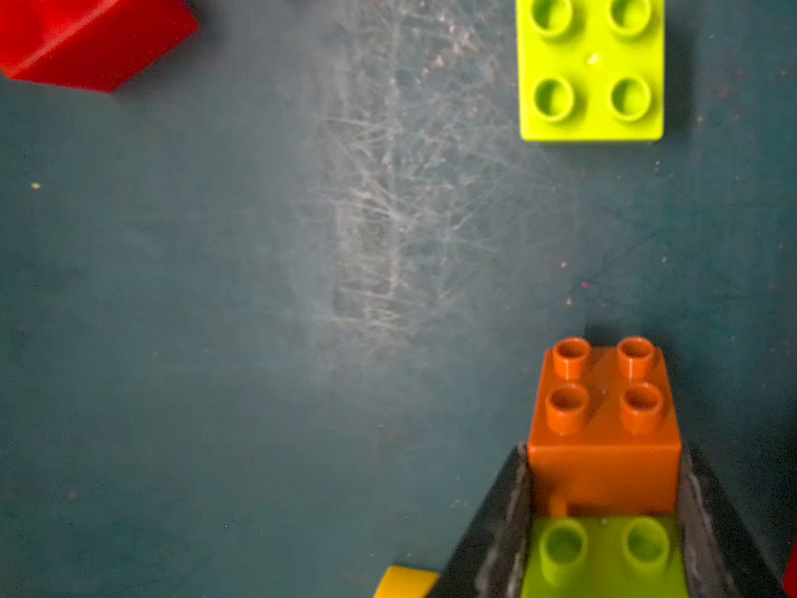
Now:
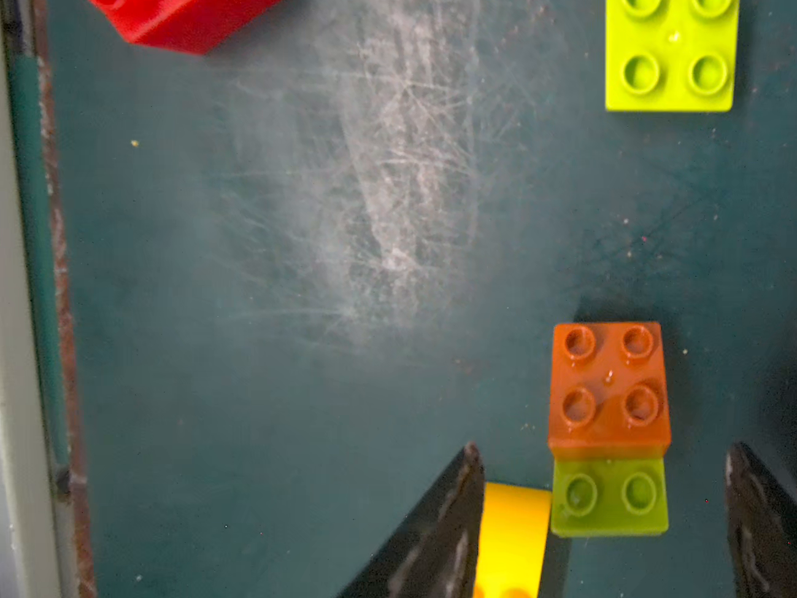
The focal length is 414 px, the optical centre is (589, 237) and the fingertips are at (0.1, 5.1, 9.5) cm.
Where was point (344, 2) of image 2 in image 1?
[258, 35]
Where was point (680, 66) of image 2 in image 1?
[599, 89]
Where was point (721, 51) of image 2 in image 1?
[644, 73]
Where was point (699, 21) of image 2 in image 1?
[618, 41]
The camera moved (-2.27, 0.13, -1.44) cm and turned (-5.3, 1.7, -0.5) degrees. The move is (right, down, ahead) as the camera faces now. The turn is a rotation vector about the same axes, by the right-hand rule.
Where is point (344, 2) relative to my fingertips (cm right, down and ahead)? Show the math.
In image 1: (258, 35)
Lens distortion: small
Without the rotation = (258, 35) rotated by (5.3, -1.7, 0.5) degrees = (221, -24)
Shift in x = 221 − 344 = -123 px
Pixels from centre = 221 − 589 = -368 px
Depth = (focal length × move right − pixels from centre × move ahead) / shift = (414 × (-2.27) − (-368) × (-1.44)) / (-123) = (-939.78 − 529.92) / (-123) = -1469.7 / (-123) = 11.9 cm
Right of the camera ≈ -7.0 cm
Down from the camera ≈ -6.3 cm
From the fingertips = (right, down, depth) − fingertips = (-7.0, -6.3, 11.9) − (0.1, 5.1, 9.5) = (-7.1, -11.4, 2.4) cm
Would the fingertips close on that exact spot? no
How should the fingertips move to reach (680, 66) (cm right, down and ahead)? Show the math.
In image 1: (599, 89)
Lens distortion: small
Without the rotation = (599, 89) rotated by (5.3, -1.7, 0.5) degrees = (588, 44)
Shift in x = 588 − 680 = -92 px
Pixels from centre = 588 − 589 = -1 px
Depth = (focal length × move right − pixels from centre × move ahead) / shift = (414 × (-2.27) − (-1) × (-1.44)) / (-92) = (-939.78 − 1.44) / (-92) = -941.22 / (-92) = 10.2 cm
Right of the camera ≈ 2.2 cm
Down from the camera ≈ -3.9 cm
From the fingertips = (right, down, depth) − fingertips = (2.2, -3.9, 10.2) − (0.1, 5.1, 9.5) = (2.1, -9.0, 0.7) cm
Would the fingertips close on that exact spot? no
